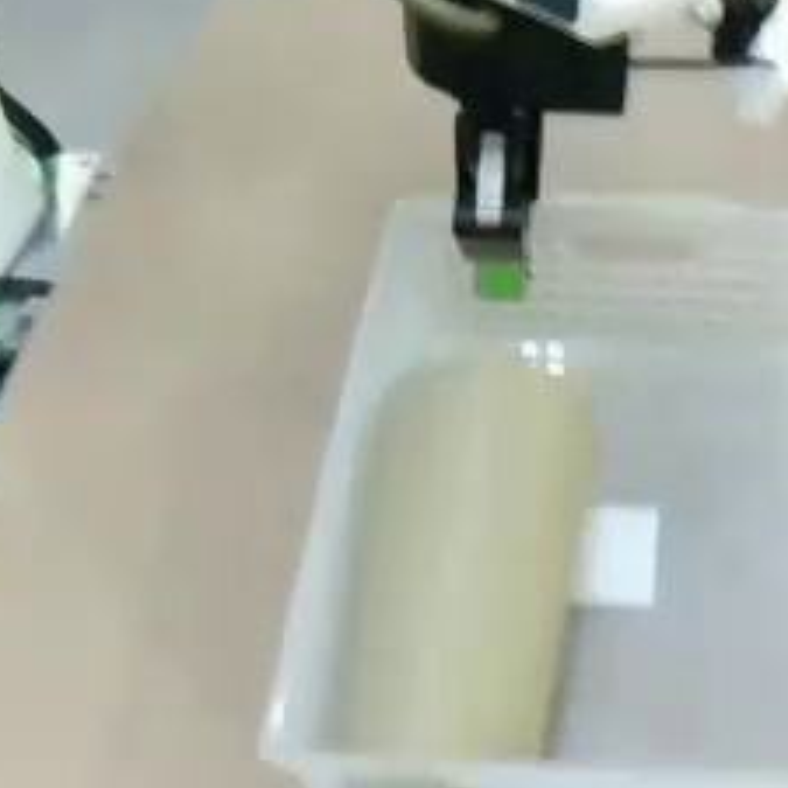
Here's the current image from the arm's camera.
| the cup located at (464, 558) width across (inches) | 2.9 |
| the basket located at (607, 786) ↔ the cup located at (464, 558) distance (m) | 0.092 |
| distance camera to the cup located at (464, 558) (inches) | 16.4 |
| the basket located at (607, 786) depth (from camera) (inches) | 14.8 |
